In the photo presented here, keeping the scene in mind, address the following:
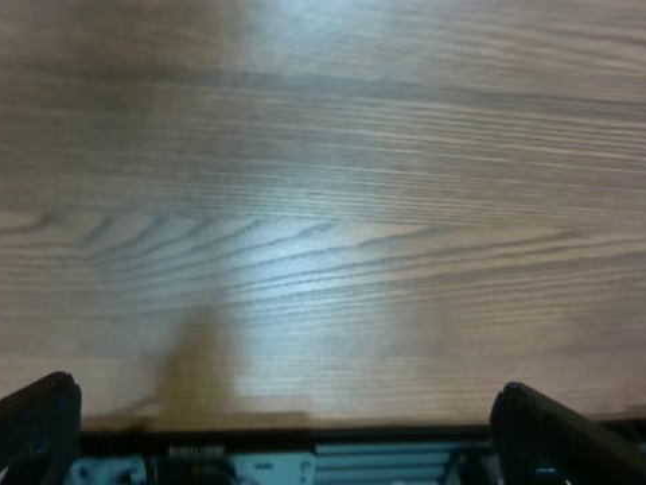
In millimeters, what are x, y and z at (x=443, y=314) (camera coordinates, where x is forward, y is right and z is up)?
(348, 93, -56)

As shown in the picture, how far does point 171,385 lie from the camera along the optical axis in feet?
1.130

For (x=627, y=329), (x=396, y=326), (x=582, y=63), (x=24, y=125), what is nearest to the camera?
(x=24, y=125)

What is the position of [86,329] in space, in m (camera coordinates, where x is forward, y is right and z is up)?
(0.305, -0.172, -0.063)

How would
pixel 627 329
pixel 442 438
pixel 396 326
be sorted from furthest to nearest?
1. pixel 442 438
2. pixel 627 329
3. pixel 396 326

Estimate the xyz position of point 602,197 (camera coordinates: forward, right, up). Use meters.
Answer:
(0.316, 0.193, 0.031)

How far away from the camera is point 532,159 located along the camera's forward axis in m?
0.293

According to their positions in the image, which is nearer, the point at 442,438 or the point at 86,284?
the point at 86,284

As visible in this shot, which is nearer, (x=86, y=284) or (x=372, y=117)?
(x=372, y=117)

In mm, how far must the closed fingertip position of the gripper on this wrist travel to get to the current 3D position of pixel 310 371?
272

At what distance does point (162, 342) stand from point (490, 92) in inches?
11.05

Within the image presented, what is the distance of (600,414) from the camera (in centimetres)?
44.2

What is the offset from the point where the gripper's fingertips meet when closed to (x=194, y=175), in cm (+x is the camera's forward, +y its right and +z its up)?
(16.7, -7.0, 7.5)

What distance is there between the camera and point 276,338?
0.335 metres

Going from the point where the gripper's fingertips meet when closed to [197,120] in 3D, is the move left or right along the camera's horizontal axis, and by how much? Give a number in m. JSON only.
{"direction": "left", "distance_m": 0.064}

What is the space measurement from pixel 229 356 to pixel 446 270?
177mm

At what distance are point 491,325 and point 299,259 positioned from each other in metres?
0.172

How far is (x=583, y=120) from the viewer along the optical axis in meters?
0.285

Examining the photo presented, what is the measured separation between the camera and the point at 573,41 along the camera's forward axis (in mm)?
259

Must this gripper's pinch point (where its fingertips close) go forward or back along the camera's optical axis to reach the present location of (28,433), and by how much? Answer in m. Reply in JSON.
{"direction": "back", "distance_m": 0.021}

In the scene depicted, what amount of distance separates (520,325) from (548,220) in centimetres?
9.6

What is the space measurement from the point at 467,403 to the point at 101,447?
1.040ft

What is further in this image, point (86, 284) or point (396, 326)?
point (396, 326)

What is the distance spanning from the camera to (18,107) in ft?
0.744

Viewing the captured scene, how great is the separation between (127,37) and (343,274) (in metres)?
0.199

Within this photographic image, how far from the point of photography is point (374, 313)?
0.337 metres

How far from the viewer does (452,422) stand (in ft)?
1.371
